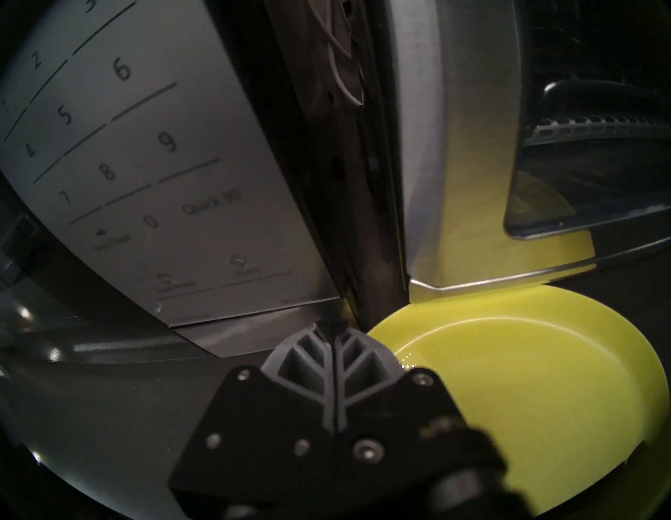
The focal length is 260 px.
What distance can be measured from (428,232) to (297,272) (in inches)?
1.78

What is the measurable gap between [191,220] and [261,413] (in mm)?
54

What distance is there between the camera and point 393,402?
0.214 feet

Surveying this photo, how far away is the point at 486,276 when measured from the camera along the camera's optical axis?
0.09 metres

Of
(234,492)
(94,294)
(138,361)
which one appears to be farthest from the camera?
(138,361)

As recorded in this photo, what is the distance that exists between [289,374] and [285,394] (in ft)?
0.06

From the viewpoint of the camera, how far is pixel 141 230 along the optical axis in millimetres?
69

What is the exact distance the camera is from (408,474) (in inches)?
1.68

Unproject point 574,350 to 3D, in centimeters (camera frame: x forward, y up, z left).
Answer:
(10.6, -4.9, -12.3)

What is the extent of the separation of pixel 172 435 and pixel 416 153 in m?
0.20

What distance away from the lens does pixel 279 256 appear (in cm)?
8.0

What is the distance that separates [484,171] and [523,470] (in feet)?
0.43

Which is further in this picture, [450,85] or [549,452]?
[549,452]

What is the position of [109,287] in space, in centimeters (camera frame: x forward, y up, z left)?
(9.0, -1.4, 9.0)

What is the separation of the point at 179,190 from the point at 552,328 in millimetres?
170

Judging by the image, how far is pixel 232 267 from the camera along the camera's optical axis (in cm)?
8.3

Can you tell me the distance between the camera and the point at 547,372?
0.11 m

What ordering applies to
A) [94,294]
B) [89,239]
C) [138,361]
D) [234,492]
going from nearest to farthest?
[234,492]
[89,239]
[94,294]
[138,361]

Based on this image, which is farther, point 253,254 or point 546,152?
point 546,152

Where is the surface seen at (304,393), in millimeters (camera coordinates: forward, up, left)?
(70, -40, 8)

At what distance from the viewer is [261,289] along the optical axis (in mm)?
93

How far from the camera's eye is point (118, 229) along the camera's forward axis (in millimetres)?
68

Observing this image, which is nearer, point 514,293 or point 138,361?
point 514,293
